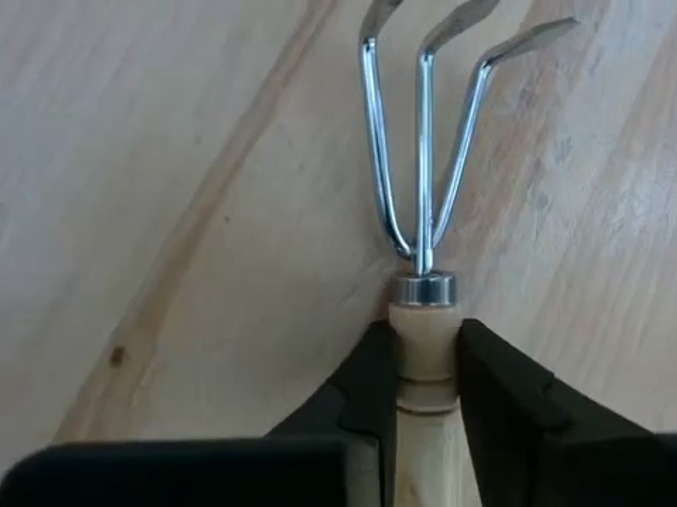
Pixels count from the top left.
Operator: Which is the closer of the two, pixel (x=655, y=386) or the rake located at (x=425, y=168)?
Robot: Pretty sure it's the rake located at (x=425, y=168).
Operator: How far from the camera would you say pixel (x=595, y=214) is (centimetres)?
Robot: Close to 10.9 cm.
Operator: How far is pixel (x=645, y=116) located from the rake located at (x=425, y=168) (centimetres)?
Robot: Somewhere around 6.5 cm.
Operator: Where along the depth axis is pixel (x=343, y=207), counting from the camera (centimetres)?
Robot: Approximately 9.1 cm.
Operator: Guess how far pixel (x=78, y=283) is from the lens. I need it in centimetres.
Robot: 8.0 cm.
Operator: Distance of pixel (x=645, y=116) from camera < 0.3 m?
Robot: yes
